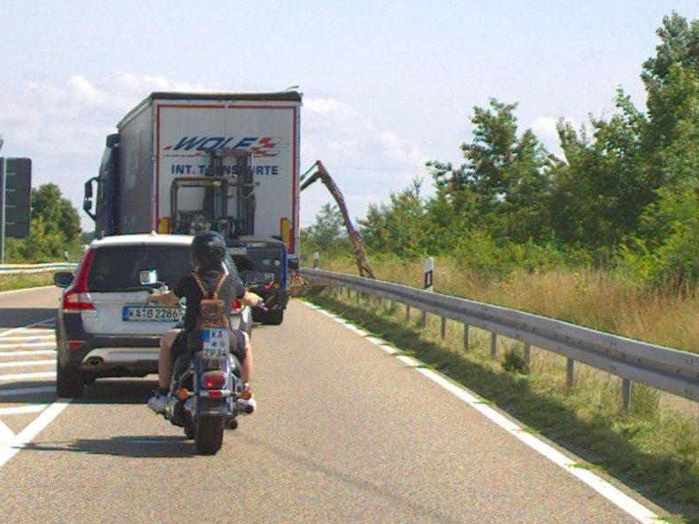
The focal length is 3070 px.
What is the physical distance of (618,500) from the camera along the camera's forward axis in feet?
57.3

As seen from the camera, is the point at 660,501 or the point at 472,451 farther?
the point at 472,451

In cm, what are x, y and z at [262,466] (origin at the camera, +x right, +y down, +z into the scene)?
(-56, 132, 1984)

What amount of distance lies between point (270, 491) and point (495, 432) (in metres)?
6.17

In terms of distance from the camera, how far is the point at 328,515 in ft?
54.2

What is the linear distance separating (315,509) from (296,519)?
61 cm

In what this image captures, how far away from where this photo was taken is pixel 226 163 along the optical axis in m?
52.4

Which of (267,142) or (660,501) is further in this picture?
(267,142)

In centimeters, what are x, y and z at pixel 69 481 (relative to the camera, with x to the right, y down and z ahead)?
(-170, 132, 1854)

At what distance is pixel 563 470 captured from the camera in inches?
780

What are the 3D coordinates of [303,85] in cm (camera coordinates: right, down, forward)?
(-79, -301, 5253)

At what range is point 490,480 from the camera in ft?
61.7

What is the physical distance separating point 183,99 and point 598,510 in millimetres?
35706

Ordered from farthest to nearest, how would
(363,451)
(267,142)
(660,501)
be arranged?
(267,142)
(363,451)
(660,501)

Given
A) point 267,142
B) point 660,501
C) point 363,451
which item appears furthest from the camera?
point 267,142

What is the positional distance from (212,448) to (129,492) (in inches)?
152

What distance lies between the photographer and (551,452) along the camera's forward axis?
21546 millimetres

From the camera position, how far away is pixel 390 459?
20.8m

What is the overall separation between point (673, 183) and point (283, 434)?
56989 millimetres

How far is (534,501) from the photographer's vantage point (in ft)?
57.0

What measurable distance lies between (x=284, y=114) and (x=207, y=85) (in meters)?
1.40

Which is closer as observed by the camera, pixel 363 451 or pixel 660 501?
pixel 660 501

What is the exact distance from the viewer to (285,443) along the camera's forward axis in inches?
868
